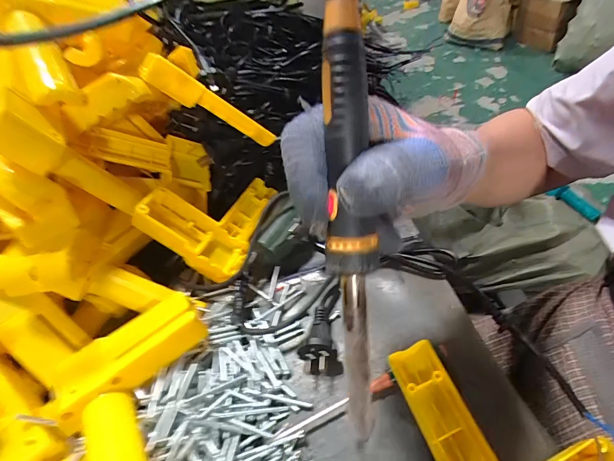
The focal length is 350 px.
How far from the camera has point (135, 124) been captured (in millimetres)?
415

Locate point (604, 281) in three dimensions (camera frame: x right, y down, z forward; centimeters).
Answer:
(33.3, 5.7, 35.3)

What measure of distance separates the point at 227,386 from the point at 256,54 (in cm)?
44.6

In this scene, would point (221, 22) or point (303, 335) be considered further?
point (221, 22)

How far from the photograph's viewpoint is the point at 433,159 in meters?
0.148

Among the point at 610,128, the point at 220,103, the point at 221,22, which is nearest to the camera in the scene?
the point at 610,128

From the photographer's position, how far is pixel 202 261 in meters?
0.361

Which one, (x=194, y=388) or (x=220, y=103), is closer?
(x=194, y=388)

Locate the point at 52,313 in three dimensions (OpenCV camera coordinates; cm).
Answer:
(-21.9, 7.2, 32.6)

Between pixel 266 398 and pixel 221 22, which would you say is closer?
pixel 266 398

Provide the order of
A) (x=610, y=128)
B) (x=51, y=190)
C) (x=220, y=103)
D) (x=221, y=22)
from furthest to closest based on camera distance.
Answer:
(x=221, y=22) > (x=220, y=103) > (x=51, y=190) > (x=610, y=128)

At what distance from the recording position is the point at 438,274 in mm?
330

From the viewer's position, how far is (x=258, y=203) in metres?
0.449

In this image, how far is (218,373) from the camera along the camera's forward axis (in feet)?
0.976

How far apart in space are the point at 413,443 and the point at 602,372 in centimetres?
19.1

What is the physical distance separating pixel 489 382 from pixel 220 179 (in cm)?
37.0

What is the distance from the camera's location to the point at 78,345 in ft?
1.062

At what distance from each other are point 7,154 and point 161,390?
204mm

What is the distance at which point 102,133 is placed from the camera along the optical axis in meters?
0.373

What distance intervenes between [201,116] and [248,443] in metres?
0.342

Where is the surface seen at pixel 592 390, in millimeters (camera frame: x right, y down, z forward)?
(253, 142, 281)

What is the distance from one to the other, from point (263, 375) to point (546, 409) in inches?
10.76

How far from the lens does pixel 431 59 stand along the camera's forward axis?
2.197 metres
